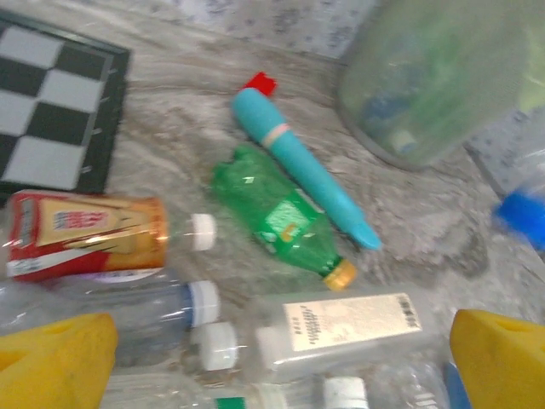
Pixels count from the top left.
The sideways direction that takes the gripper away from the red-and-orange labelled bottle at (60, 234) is right.
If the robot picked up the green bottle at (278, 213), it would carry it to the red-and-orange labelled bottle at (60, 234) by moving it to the left in the frame.
